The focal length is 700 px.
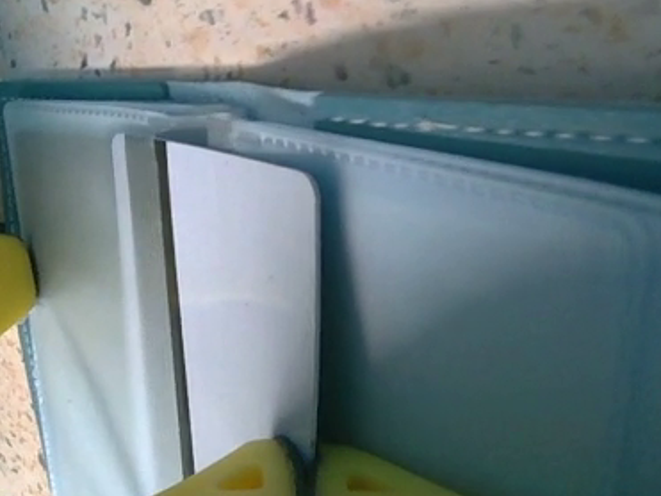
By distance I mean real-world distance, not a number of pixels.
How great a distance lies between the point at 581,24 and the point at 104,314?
0.095 meters

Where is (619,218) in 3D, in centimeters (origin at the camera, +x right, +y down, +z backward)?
(2.6, -0.3, -6.5)

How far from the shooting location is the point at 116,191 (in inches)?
4.62

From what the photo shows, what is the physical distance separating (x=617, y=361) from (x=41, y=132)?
11.0cm

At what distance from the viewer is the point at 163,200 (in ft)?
0.355

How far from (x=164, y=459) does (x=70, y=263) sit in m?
0.042

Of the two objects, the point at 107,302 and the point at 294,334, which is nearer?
the point at 294,334

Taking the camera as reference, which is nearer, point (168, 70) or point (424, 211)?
point (424, 211)

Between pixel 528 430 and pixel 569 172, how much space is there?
0.027 m

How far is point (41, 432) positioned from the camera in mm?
168

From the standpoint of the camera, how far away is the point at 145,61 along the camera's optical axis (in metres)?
0.118

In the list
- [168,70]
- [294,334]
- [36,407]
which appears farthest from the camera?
[36,407]

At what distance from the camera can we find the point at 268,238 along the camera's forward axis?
0.092m

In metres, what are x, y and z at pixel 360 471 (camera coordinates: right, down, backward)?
(0.003, 0.026, -0.083)

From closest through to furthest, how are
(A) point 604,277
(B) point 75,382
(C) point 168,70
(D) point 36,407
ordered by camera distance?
(A) point 604,277 < (C) point 168,70 < (B) point 75,382 < (D) point 36,407

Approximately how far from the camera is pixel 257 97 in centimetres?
10.0

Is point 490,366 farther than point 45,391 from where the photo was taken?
No

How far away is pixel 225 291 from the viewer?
101 millimetres

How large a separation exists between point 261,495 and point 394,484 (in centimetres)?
1.5

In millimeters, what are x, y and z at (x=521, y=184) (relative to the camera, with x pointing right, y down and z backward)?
(19, -6, -71)

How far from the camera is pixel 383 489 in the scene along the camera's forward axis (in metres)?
0.078

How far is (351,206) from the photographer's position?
0.276 ft
